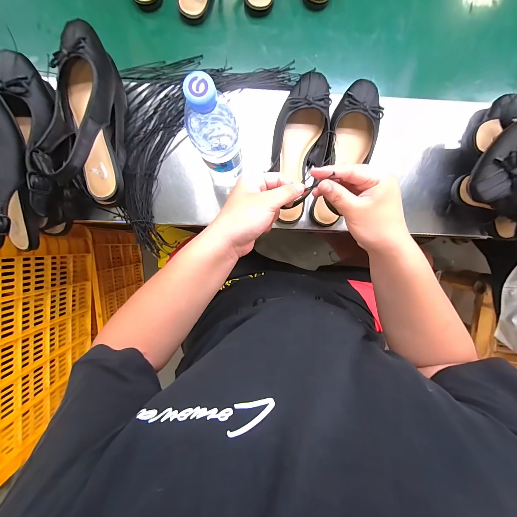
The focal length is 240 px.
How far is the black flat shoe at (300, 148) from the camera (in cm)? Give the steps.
Opposite edges: (308, 72), (291, 223)
Physical size parallel to the image plane ≈ 25.7 cm
Size in the image = √((308 - 291)² + (223 - 72)²) = 152 px
Distance from the camera = focal length · physical size / size in the image = 240 · 25.7 / 152 = 40.6 cm
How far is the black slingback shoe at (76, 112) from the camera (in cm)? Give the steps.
Opposite edges: (90, 24), (59, 185)
Physical size parallel to the image plane ≈ 23.0 cm
Size in the image = √((90 - 59)² + (185 - 24)²) = 164 px
Distance from the camera = focal length · physical size / size in the image = 240 · 23.0 / 164 = 33.7 cm
